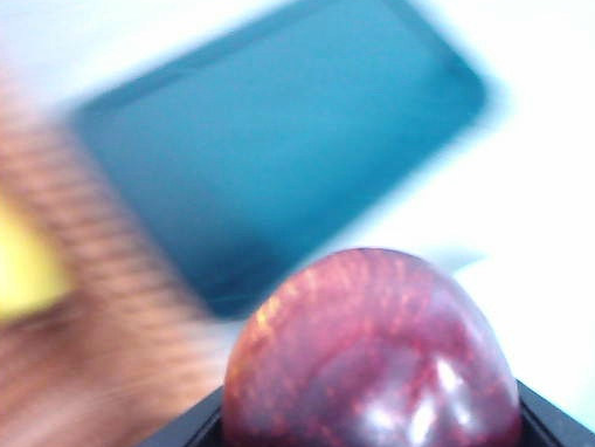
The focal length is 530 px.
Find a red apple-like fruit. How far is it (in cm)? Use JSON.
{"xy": [371, 411], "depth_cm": 8.7}
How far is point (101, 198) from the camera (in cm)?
30.2
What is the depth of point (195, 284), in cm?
30.1
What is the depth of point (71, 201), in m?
0.25
